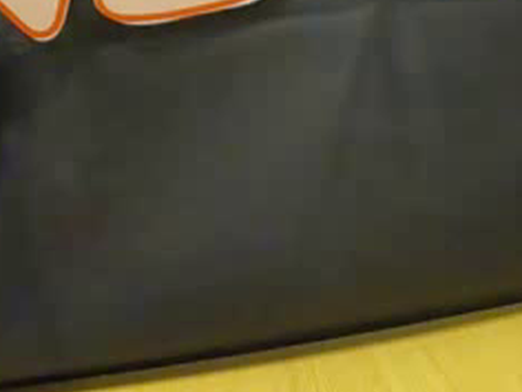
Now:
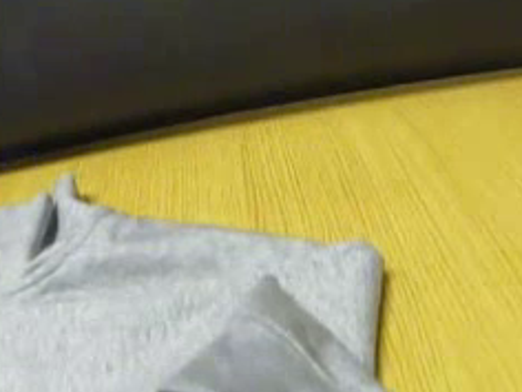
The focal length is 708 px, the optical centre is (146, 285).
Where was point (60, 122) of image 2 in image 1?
[124, 352]
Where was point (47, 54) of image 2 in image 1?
[121, 285]
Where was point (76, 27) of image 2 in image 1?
[149, 263]
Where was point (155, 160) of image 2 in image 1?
[214, 387]
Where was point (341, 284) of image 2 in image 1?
out of view
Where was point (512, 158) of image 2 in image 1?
out of view
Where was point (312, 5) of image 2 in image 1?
[357, 250]
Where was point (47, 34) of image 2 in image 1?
[122, 267]
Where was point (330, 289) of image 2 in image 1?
out of view
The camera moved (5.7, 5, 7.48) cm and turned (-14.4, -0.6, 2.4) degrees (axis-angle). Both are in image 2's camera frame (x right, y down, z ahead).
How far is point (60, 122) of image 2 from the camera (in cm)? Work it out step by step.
In image 1: (124, 352)
Lens distortion: too large to triangulate
Depth ≈ 54.5 cm
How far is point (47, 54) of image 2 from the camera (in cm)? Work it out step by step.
In image 1: (121, 285)
Lens distortion: too large to triangulate
Depth ≈ 51.2 cm
